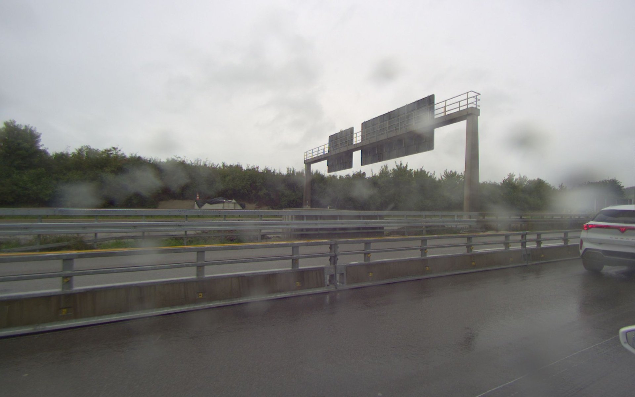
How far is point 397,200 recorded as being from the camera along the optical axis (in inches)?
1932

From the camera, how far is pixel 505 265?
7907 mm

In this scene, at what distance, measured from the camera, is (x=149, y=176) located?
34546 millimetres

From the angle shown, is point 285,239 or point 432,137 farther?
point 432,137

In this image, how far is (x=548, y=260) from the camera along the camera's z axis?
24.5 feet

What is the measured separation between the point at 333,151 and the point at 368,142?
5577 millimetres

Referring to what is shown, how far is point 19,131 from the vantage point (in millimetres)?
29506

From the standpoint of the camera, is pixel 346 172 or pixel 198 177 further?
pixel 346 172

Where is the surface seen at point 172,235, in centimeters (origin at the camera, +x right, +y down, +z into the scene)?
(-551, 125, 1218)

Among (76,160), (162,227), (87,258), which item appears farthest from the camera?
(76,160)

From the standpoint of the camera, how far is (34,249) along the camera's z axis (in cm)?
935

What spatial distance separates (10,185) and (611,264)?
3844cm

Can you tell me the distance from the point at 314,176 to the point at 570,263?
3772 centimetres

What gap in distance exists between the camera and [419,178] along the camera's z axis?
53693 millimetres

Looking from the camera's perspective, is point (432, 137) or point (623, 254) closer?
point (623, 254)

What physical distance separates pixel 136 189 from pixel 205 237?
81.9ft

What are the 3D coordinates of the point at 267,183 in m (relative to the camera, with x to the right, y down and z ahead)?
(-6.69, -2.08, 41.23)

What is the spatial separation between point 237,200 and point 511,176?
57021mm

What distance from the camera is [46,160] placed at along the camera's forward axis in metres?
30.5

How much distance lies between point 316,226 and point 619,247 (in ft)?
32.1

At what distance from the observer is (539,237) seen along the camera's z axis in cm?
758

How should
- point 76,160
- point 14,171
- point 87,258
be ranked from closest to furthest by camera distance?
1. point 87,258
2. point 14,171
3. point 76,160

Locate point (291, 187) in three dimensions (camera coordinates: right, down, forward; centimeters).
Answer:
(-365, -175, 4240)
